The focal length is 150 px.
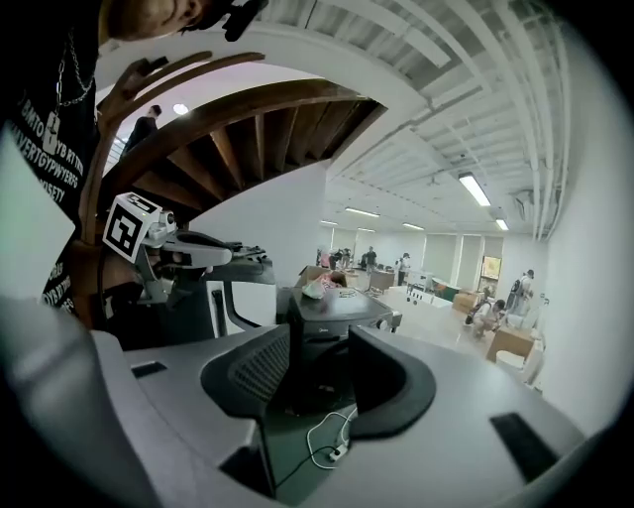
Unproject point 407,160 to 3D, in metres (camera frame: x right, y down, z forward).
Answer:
(1.311, -1.393, 1.852)

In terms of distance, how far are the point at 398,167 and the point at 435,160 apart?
29.23 inches

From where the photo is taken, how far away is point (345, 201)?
4485mm

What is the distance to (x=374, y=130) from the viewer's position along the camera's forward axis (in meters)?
1.163

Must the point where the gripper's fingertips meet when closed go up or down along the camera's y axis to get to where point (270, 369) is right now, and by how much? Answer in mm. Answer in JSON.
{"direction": "down", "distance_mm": 25}

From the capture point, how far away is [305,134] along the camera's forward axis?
122.0 centimetres

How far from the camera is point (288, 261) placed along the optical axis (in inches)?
83.10

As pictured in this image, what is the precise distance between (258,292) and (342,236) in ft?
17.965

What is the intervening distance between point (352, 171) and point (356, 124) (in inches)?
50.95

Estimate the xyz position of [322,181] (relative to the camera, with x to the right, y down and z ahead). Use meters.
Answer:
(0.033, -1.097, 2.157)

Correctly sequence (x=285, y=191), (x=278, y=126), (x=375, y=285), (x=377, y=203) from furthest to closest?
(x=375, y=285), (x=377, y=203), (x=285, y=191), (x=278, y=126)

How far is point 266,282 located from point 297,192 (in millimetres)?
1593

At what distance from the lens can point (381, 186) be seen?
9.834 ft

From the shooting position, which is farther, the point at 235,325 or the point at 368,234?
the point at 368,234

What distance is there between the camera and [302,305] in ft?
2.920

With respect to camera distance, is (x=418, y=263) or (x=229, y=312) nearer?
(x=229, y=312)

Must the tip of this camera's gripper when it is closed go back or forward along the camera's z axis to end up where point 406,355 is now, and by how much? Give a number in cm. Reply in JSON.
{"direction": "back", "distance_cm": 4.5}

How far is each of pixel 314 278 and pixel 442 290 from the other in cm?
495.1

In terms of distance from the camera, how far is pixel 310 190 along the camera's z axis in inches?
82.86

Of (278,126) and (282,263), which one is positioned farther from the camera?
(282,263)

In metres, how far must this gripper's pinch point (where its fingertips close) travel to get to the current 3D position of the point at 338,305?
0.906

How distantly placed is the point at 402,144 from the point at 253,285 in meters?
1.924

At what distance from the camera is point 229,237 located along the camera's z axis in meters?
1.748

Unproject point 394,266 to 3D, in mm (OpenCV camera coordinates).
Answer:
(2789, 503, 5266)

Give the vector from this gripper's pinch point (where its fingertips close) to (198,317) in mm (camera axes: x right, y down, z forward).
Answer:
(-576, 254, 462)

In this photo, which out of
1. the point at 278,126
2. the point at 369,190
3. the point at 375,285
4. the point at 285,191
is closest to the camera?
the point at 278,126

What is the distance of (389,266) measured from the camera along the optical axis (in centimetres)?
535.5
